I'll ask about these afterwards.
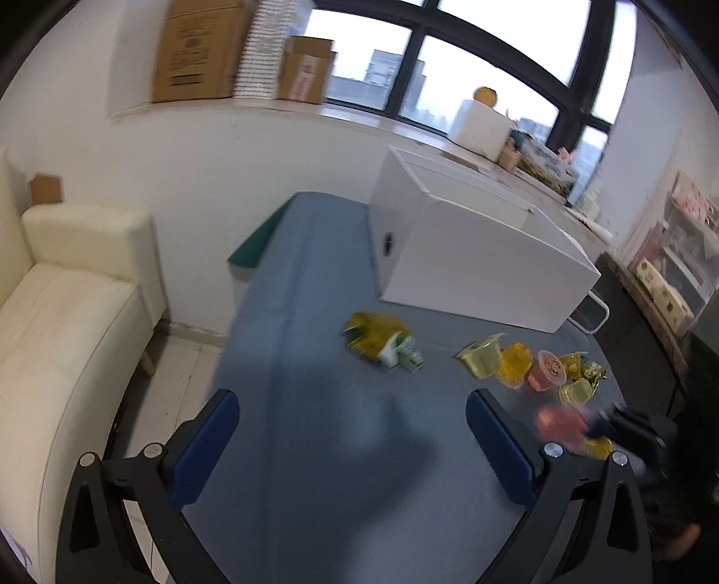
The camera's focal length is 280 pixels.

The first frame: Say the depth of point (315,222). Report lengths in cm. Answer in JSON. {"result_cm": 36.3}
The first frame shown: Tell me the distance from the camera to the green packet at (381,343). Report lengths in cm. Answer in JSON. {"result_cm": 21.1}
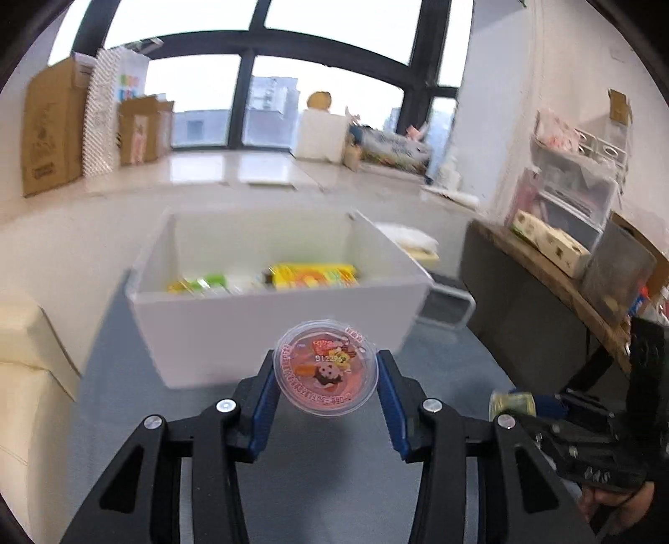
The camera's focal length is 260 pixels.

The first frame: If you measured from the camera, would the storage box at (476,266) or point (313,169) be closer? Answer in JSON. {"result": "storage box at (476,266)"}
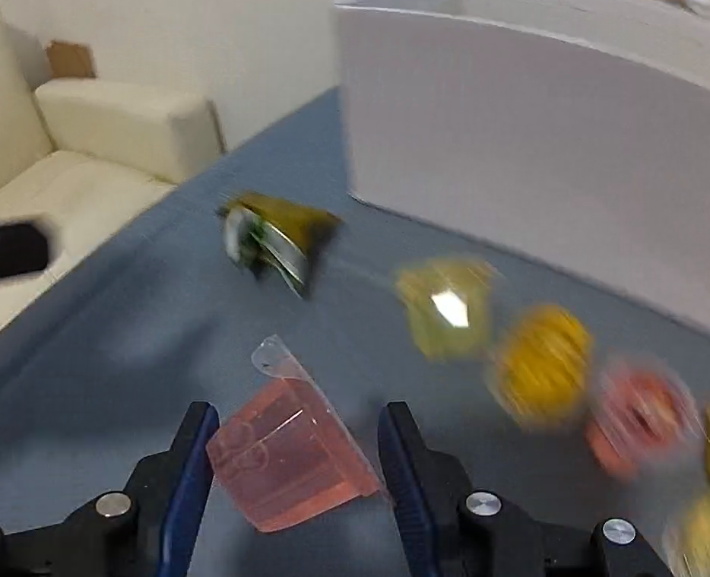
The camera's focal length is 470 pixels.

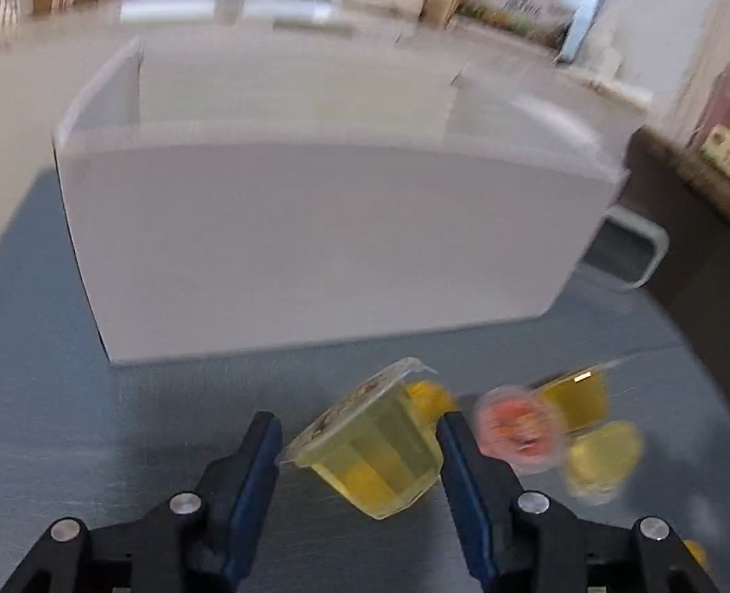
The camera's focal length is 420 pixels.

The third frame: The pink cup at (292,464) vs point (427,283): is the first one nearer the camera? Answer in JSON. {"result": true}
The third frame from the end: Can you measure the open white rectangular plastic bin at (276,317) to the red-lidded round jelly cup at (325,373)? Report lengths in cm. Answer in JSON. {"result_cm": 10.7}
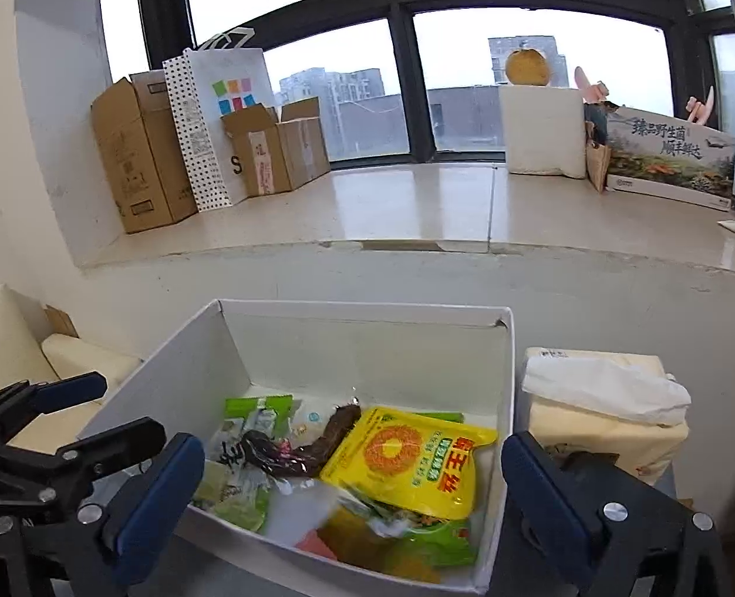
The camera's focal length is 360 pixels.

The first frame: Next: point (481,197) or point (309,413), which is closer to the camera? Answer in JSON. {"result": "point (309,413)"}
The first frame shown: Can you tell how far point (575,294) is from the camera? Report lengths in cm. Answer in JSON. {"result_cm": 27.9}
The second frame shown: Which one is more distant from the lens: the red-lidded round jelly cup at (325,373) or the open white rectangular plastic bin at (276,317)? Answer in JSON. {"result": "open white rectangular plastic bin"}
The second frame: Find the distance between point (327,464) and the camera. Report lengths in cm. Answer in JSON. {"result_cm": 19.3}
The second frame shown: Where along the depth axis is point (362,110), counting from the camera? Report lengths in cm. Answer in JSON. {"result_cm": 89.8}
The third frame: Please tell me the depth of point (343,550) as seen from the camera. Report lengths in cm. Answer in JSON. {"result_cm": 14.4}
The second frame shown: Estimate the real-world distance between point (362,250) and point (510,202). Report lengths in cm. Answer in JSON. {"result_cm": 66.2}
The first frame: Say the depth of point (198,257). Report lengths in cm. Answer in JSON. {"result_cm": 60.3}
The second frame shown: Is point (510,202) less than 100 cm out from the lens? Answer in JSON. {"result": true}
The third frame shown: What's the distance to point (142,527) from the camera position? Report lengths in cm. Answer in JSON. {"result_cm": 6.6}
